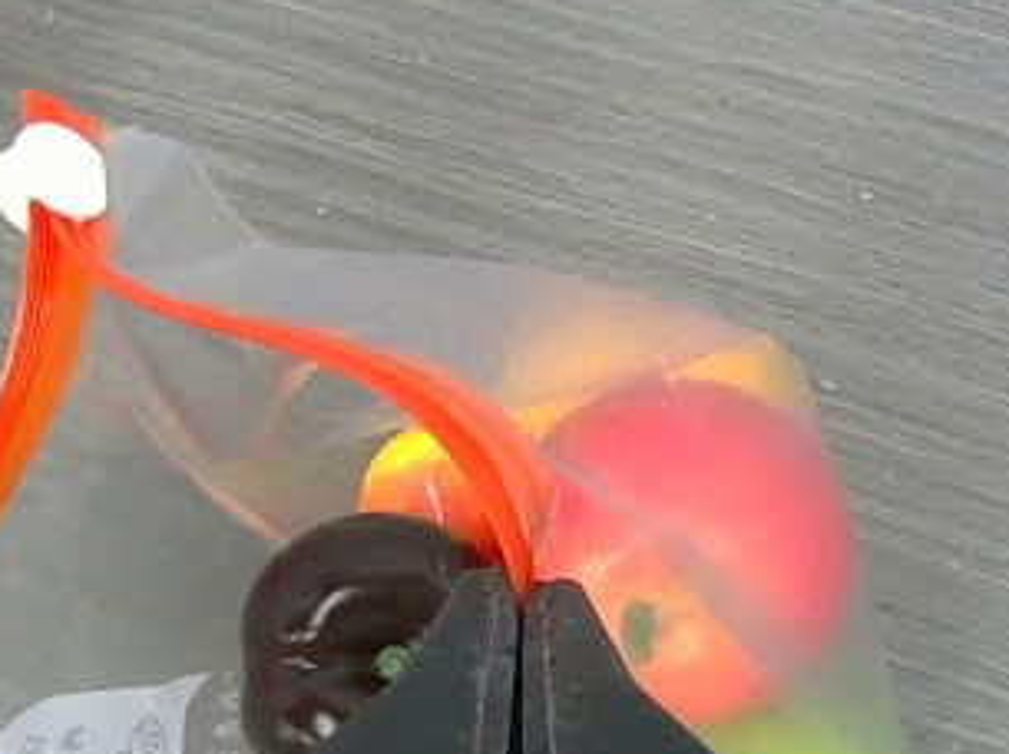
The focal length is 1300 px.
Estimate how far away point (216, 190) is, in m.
0.432
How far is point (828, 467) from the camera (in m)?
0.383
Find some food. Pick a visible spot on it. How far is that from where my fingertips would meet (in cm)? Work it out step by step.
Where the fingertips would meet: pixel (519, 604), depth: about 14.9 cm
Food: pixel (339, 613), depth: about 26.4 cm
Forward = object depth - fingertip depth = 26.4 - 14.9 = 11.5 cm
Right of the fingertips: about -3.8 cm
Down from the fingertips: about 1.6 cm
Total distance = sqrt(forward^2 + right^2 + down^2) = sqrt(11.5^2 + (-3.8)^2 + 1.6^2) = 12.2 cm
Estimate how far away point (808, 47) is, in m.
0.425
